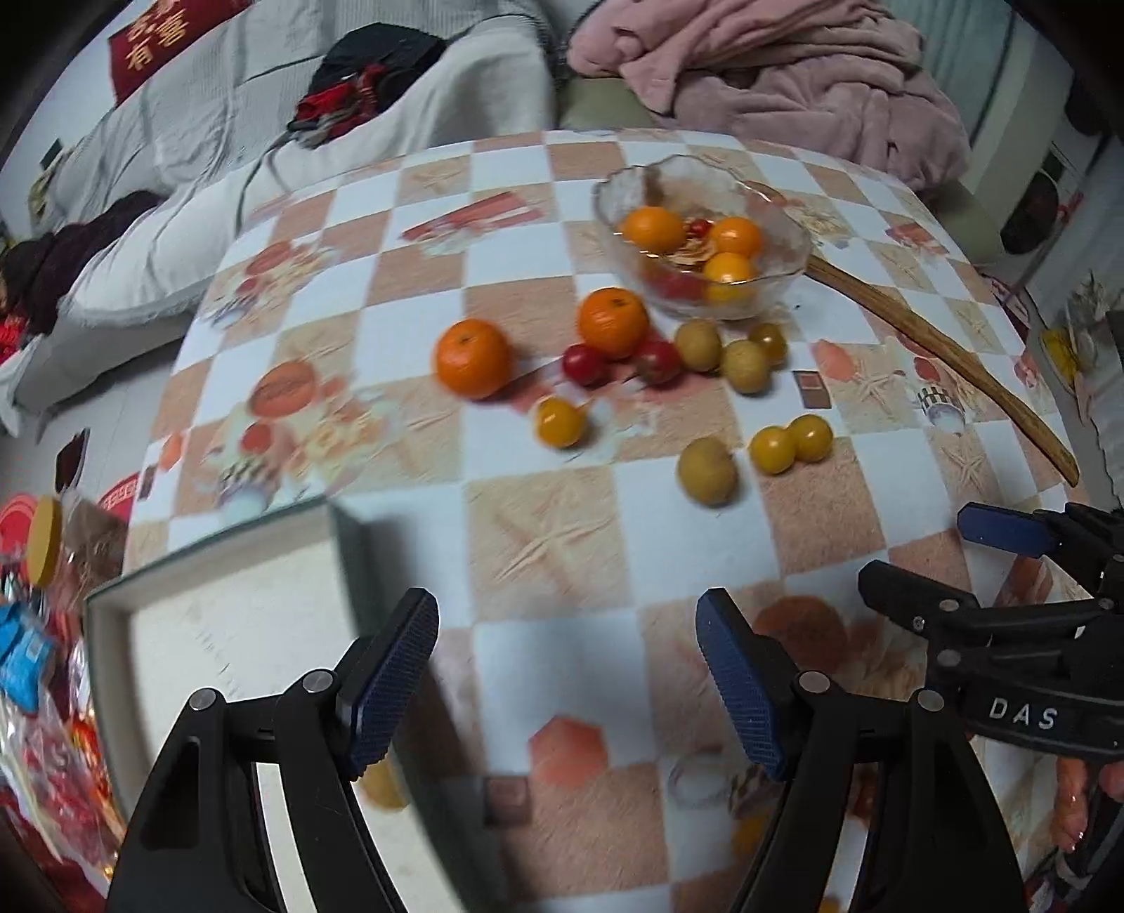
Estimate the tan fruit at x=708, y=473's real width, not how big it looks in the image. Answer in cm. 2.4 cm.
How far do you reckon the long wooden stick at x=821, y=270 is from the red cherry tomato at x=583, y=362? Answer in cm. 19.9 cm.
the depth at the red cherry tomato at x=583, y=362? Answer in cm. 19.8 cm.
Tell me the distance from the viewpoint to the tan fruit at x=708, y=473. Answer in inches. 6.6 in.
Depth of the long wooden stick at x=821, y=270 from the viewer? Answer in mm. 240 mm.
